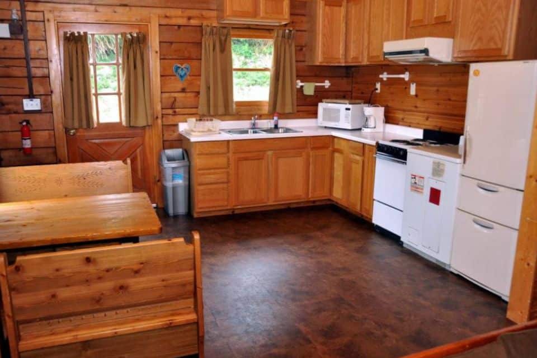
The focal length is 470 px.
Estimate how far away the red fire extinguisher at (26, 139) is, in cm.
455.1
